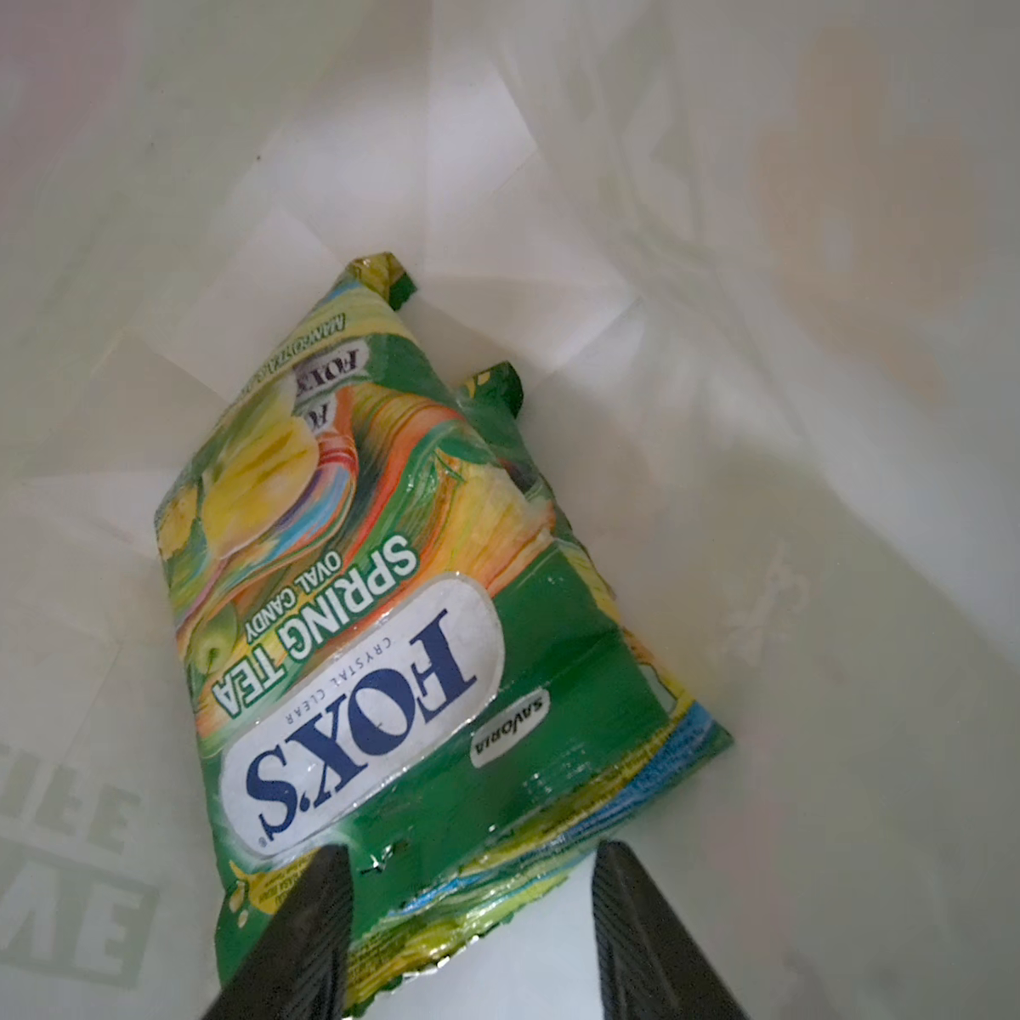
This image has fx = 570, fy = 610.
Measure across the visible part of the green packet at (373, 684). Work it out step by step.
Actual span ≈ 16.9 cm
Edges: (219, 421), (509, 915)
Span in the image = √((509 - 219)² + (915 - 421)²) = 573 px
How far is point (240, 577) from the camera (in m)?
0.176
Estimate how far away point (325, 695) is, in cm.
15.7
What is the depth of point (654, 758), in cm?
13.0
